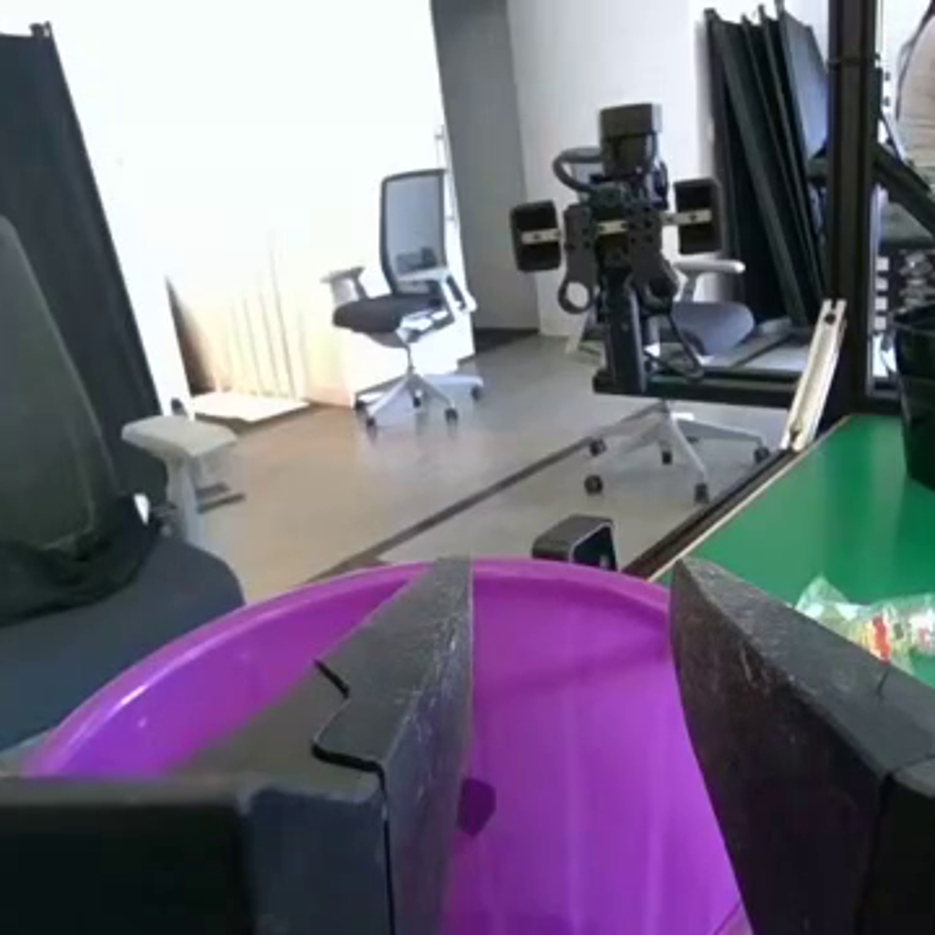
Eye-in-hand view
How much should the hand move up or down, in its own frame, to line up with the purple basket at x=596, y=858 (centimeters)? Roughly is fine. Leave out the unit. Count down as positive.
+14
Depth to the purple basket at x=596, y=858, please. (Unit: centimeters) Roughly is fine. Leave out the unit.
25
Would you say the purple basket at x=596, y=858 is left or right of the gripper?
right
